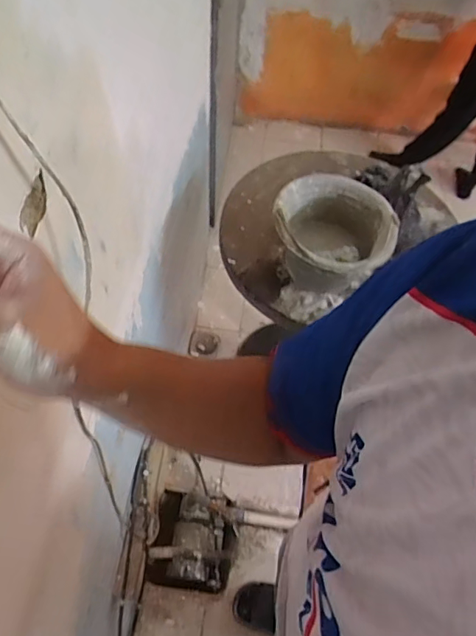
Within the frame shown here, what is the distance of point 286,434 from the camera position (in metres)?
0.417

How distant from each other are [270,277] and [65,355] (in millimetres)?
875

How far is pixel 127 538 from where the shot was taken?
3.717 feet

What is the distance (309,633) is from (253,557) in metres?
1.182

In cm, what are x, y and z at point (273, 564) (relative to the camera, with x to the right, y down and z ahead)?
(10.7, 75.0, 148.8)

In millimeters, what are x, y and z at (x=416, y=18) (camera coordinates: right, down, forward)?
(779, -1306, 2126)

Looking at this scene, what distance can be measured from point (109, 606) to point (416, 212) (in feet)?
3.723

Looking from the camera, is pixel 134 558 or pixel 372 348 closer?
pixel 372 348

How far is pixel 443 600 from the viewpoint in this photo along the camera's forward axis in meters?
0.222

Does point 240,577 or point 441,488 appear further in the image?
point 240,577

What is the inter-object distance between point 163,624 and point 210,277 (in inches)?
48.39

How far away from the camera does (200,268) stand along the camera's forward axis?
79.20 inches

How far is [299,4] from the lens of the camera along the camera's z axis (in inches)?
86.14

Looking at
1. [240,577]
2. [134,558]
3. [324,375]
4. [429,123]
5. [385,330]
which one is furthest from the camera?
[429,123]

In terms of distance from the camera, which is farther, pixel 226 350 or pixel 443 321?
pixel 226 350

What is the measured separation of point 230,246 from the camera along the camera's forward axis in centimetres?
113.7

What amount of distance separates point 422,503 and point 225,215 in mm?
1030

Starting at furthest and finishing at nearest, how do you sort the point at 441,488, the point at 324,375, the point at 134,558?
the point at 134,558 → the point at 324,375 → the point at 441,488

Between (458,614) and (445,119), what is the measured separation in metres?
2.594

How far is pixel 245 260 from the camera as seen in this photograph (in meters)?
1.129

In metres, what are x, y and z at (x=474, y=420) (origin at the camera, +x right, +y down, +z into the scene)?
(0.116, 0.050, 0.238)

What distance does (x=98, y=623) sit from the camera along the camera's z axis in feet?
3.317

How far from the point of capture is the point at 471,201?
242.3 cm
